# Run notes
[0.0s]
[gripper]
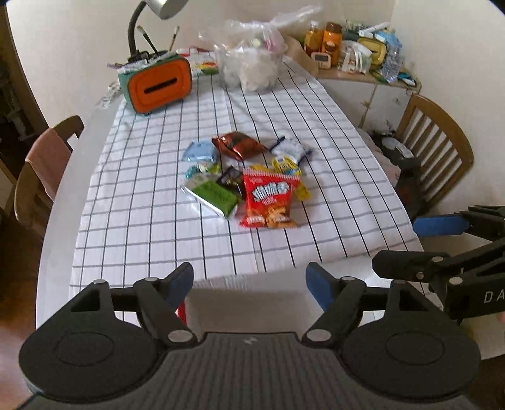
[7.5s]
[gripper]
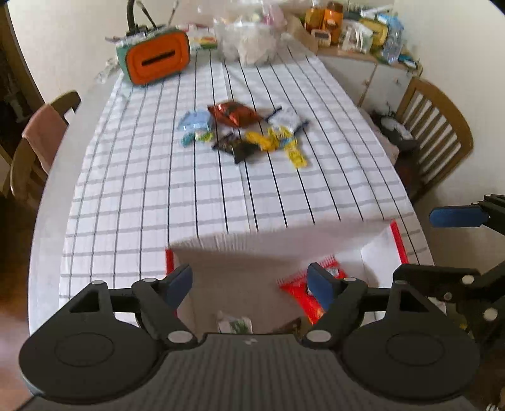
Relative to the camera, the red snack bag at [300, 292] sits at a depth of 29.8 centimeters.
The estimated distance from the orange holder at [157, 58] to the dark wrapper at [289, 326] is 68.7 centimeters.
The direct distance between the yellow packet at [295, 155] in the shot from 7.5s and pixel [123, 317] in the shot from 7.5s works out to 40.8 centimeters.
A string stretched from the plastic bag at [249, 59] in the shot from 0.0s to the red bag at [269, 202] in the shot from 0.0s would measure 45.5 centimeters.
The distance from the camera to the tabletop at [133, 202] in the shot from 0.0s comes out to 43.2 centimeters.
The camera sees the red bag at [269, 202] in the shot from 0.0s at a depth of 39.4 centimeters.
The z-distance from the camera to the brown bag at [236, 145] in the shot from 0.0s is 44.7 centimeters.
